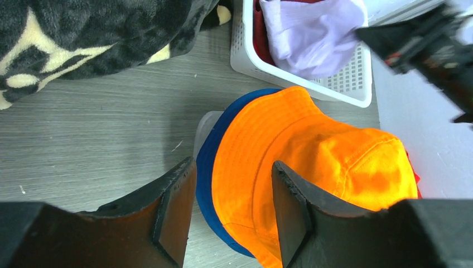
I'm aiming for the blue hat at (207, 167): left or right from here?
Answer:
Left!
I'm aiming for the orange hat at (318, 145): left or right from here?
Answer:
Right!
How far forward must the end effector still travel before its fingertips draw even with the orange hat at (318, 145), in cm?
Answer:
Around 5.1 centimeters forward.
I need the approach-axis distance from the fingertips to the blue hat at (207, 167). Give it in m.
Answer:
Close to 0.065 meters.
